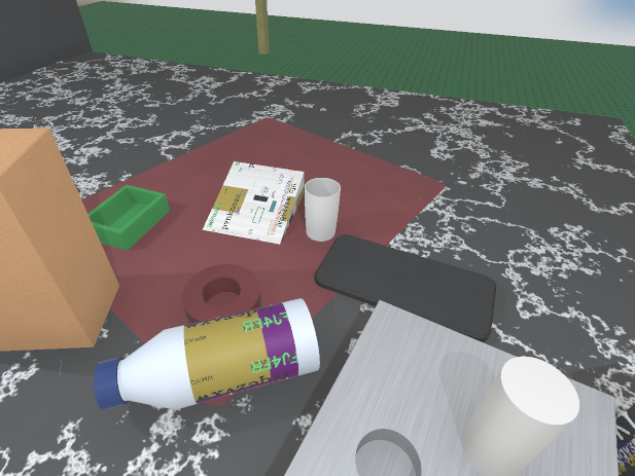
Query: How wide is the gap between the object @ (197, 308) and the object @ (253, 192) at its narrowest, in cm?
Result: 5.7
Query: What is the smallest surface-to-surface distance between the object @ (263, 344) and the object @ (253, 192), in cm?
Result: 10.6
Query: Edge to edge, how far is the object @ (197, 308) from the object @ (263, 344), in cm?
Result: 0.8
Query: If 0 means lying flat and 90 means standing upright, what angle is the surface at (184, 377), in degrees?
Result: 50
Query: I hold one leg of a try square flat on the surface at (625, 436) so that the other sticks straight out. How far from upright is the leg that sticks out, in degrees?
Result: 90
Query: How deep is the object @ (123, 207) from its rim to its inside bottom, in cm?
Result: 1.8
